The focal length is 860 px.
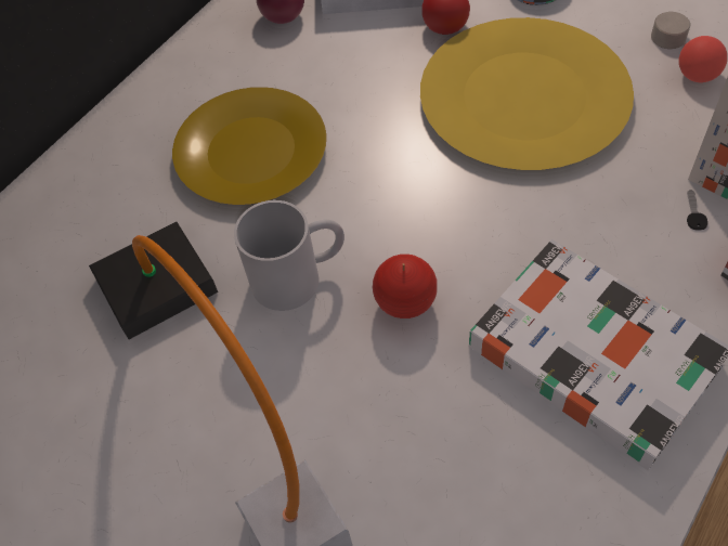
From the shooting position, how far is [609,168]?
102.1 centimetres

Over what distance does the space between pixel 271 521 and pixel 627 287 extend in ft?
1.413

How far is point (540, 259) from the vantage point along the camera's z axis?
0.917 meters

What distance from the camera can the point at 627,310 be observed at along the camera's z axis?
0.876m

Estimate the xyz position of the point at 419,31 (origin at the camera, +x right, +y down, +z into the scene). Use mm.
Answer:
(76, -329, 1172)

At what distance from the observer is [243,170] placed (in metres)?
1.053

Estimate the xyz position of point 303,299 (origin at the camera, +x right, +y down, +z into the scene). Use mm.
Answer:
(-66, 29, 939)

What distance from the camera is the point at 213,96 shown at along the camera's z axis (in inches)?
44.54

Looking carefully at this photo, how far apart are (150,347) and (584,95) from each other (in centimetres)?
61.2

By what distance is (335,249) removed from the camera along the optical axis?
37.04 inches

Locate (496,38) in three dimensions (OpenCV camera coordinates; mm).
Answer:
(176, -311, 1140)

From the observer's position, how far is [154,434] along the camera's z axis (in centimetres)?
87.3

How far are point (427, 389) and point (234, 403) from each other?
0.199 m

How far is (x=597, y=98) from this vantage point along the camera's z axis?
42.24 inches

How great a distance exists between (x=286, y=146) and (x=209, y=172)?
100mm

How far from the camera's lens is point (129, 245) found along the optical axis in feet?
3.183

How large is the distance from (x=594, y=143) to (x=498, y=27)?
0.760 feet

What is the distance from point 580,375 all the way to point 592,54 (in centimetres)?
47.5
